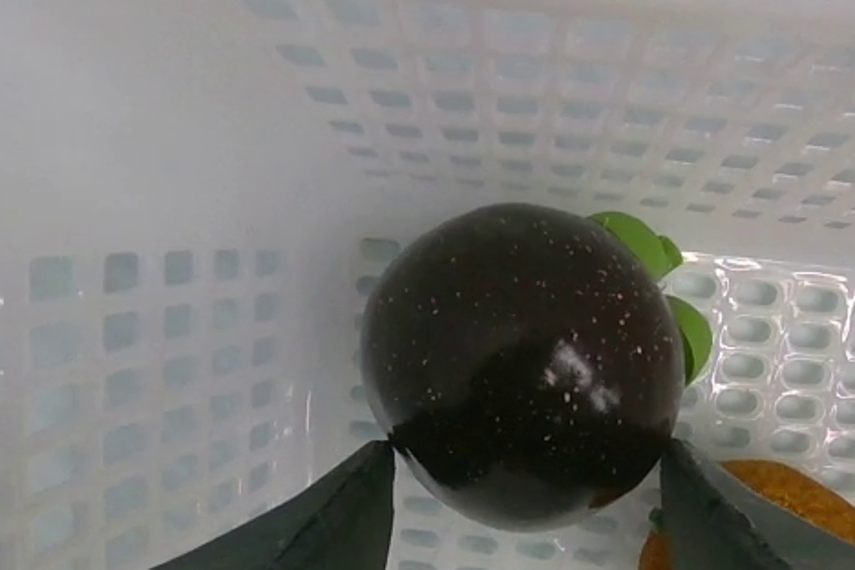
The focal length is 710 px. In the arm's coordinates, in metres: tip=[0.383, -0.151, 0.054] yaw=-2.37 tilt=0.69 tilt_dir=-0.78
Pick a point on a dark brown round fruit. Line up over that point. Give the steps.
Dark brown round fruit: pixel (521, 358)
Spot straight below the gripper: (525, 448)
Gap right in the image ≈ 0.000 m
Gap up in the image ≈ 0.024 m
Image right, in the arm's axes = (cos(yaw), sin(yaw)) = (cos(-2.37), sin(-2.37)) = (-0.717, -0.697)
Image up, in the arm's axes = (-sin(yaw), cos(yaw)) = (0.697, -0.717)
Move = gap right × image right + gap up × image up = 0.000 × (-0.717, -0.697) + 0.024 × (0.697, -0.717) = (0.017, -0.017) m
Target = tip + move = (0.383, -0.151) + (0.017, -0.017) = (0.400, -0.168) m
Length of the move = √(0.017² + (-0.017)²) = 0.024 m
Lined up to begin with (within 0.02 m)? 0.024 ≥ 0.02, so no
